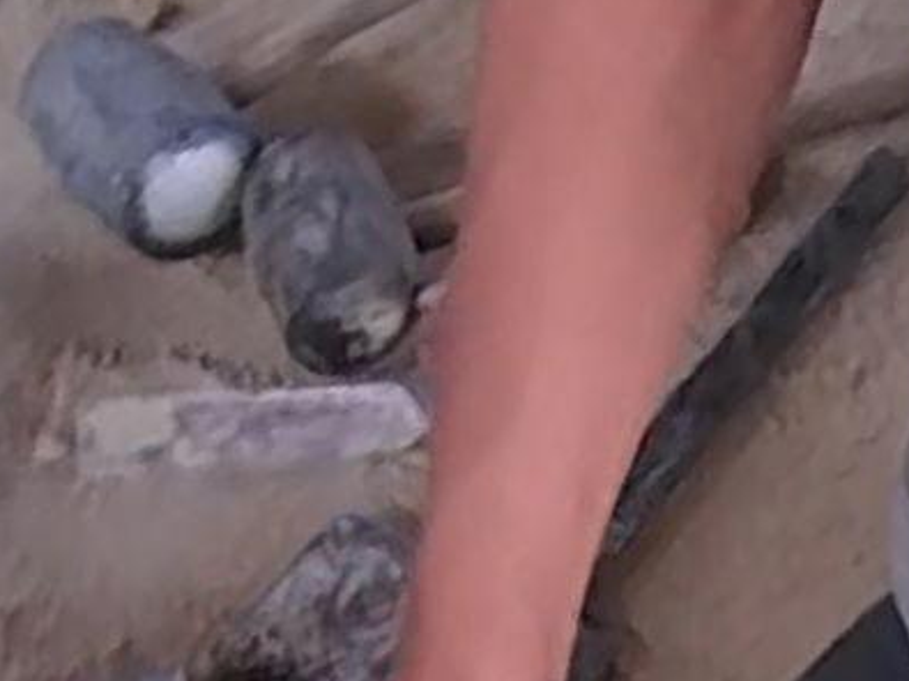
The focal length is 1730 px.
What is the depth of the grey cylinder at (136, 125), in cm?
70.0
